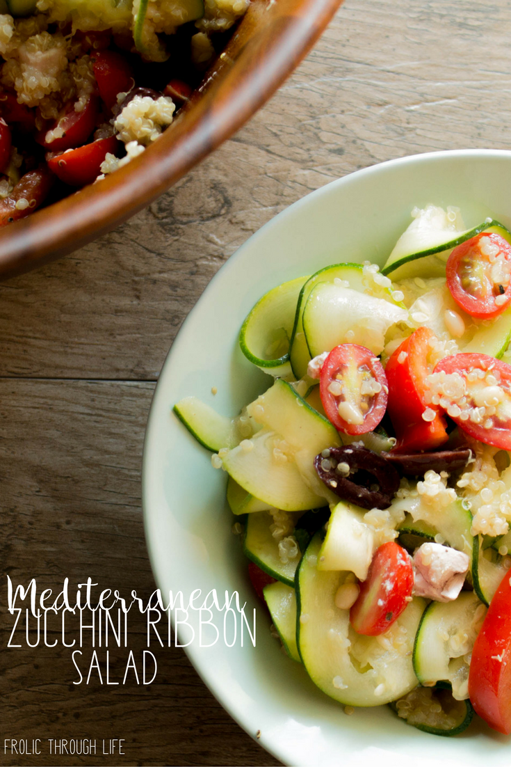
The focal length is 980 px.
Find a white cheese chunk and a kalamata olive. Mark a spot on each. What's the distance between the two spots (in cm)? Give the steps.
White cheese chunk: at (439, 571), depth ~ 27.2 cm
Kalamata olive: at (429, 461), depth ~ 27.9 cm
Offset across the image ~ 3.0 cm
Depth offset = 27.9 - 27.2 = 0.7 cm
Straight-line distance = sqrt(offset across the image**2 + depth offset**2) = sqrt(3.0**2 + 0.7**2) = 3.1 cm
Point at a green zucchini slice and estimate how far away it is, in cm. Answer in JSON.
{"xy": [344, 646], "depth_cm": 28.0}
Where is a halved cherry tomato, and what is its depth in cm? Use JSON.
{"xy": [413, 396], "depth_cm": 27.9}
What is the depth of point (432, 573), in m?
0.274
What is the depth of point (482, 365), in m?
0.283
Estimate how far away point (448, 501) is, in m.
0.275
